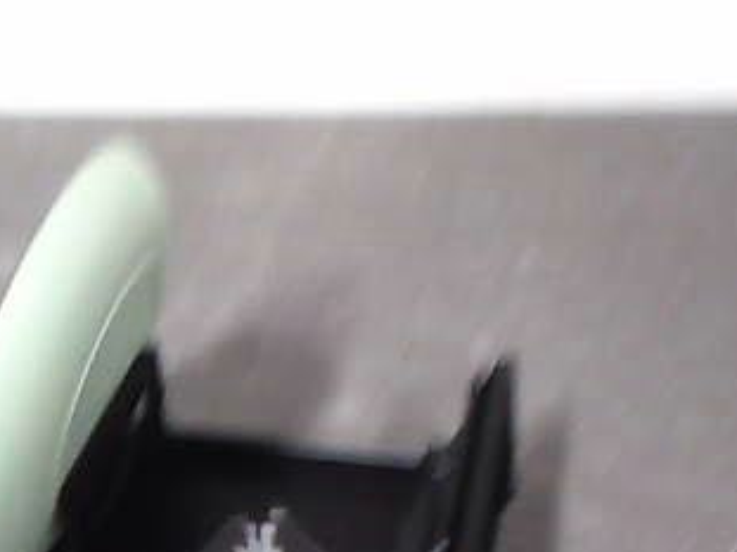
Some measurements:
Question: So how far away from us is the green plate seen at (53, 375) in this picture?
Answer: Looks like 37.1 centimetres.

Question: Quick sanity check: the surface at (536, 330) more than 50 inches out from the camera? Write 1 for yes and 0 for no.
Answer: 0

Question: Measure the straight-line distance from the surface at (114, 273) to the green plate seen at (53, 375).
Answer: My estimate is 5.0 centimetres.

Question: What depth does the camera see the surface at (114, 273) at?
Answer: 40.1 centimetres or so.

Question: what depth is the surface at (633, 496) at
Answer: 50.7 centimetres from the camera.

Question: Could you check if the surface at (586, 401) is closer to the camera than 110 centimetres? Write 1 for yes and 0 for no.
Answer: 1

